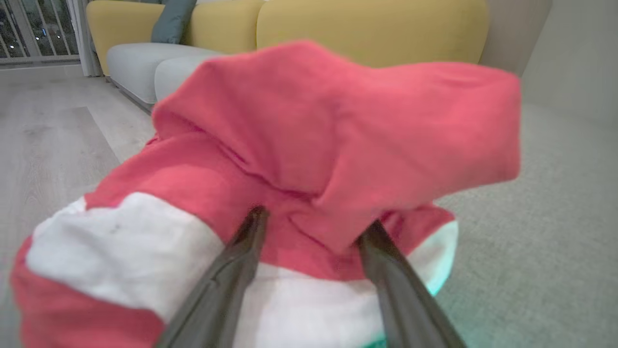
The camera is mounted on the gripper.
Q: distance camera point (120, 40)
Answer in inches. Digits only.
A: 81.9
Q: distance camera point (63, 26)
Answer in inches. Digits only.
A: 105.2
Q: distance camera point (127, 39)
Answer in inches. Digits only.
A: 82.5
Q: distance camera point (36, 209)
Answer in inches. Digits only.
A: 27.9
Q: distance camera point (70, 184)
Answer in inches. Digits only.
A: 32.8
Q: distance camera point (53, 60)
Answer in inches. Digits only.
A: 105.2
